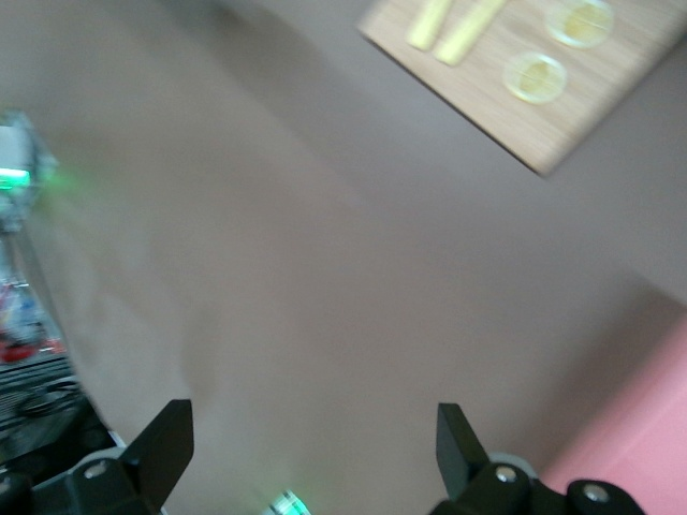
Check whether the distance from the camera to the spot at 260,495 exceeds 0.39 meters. yes
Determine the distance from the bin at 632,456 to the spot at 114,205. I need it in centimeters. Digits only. 93.6
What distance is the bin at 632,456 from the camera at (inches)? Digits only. 19.5
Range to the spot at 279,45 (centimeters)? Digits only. 67.5
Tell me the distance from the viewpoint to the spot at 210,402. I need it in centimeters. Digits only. 73.7
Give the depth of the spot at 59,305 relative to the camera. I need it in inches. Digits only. 35.0
